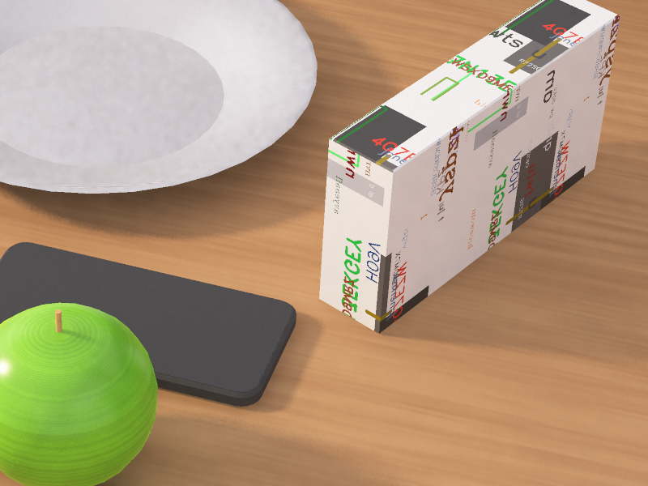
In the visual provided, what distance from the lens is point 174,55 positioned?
3.588 ft

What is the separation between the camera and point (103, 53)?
1.092m

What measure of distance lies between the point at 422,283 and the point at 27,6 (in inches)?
12.19

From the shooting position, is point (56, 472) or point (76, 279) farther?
point (76, 279)

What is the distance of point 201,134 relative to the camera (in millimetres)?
1037

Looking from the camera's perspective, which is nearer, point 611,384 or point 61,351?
point 61,351

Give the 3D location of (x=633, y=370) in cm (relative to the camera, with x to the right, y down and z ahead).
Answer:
(14.1, 5.8, 91.8)

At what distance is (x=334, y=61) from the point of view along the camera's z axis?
1.104m

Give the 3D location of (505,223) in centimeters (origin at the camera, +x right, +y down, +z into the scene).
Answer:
(8.8, -1.0, 98.1)

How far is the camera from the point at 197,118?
104.8 cm

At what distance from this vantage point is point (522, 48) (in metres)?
0.951

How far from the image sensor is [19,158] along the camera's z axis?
101.0 centimetres

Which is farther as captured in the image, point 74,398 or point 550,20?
point 550,20

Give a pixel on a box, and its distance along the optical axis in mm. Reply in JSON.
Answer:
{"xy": [463, 158], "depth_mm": 916}

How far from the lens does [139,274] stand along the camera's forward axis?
94.1cm

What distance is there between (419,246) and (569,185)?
0.133 meters

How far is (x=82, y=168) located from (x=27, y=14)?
5.54 inches

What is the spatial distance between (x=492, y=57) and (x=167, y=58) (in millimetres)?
221
